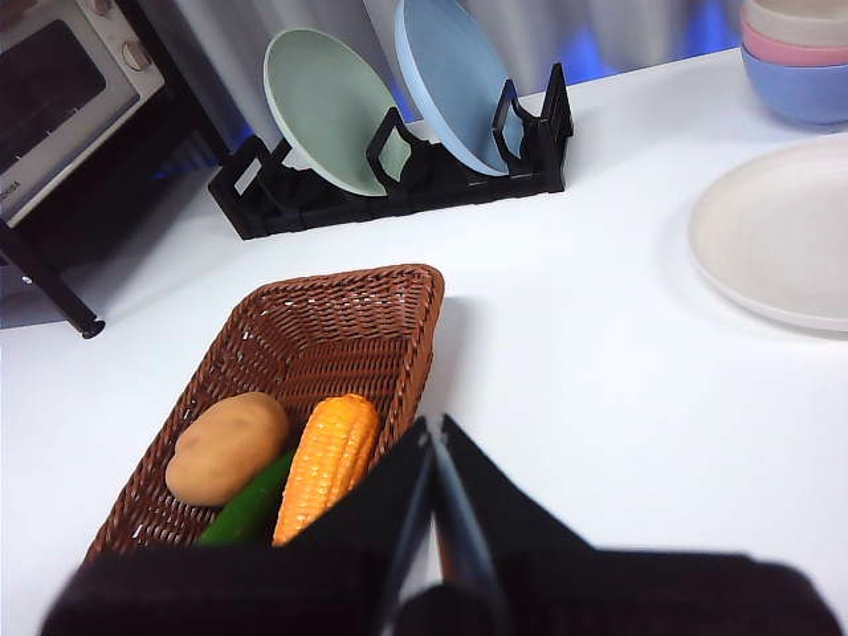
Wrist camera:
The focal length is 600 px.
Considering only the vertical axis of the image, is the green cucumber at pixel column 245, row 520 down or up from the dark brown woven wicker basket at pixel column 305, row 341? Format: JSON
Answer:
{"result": "down"}
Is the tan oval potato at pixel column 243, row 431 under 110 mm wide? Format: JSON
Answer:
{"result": true}
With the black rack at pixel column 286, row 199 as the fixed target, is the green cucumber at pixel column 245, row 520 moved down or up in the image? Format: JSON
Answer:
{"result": "up"}
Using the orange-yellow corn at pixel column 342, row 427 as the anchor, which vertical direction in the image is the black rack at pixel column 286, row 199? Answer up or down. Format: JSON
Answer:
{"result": "up"}
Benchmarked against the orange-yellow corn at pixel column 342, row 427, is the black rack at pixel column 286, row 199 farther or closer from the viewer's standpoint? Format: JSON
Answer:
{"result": "farther"}
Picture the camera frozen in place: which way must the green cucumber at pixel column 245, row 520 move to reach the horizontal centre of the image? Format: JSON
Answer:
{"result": "right"}
